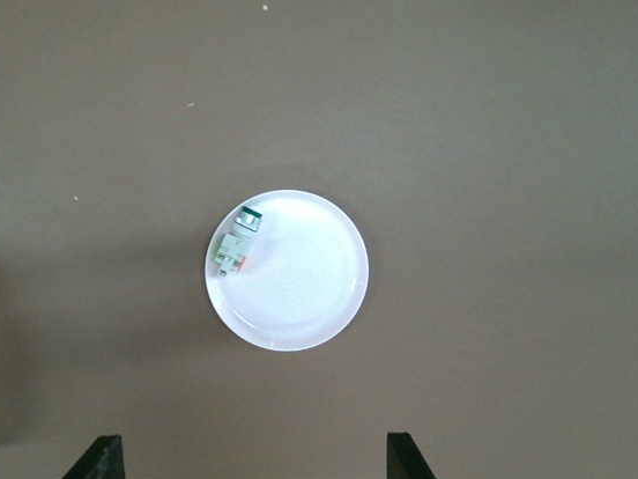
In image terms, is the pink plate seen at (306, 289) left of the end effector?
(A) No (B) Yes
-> A
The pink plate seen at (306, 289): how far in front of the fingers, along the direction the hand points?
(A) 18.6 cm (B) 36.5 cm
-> B
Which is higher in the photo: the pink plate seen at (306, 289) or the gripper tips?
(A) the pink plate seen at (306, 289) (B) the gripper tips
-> A
